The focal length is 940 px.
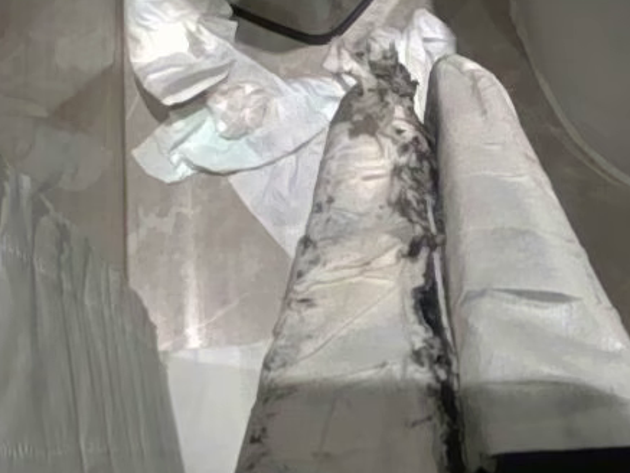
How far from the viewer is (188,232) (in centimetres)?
76.5

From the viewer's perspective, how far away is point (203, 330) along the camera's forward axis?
0.745 meters

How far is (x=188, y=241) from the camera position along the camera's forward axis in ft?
2.504

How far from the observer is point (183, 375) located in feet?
2.372

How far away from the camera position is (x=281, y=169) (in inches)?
29.93

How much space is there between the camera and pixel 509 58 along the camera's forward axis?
768 millimetres
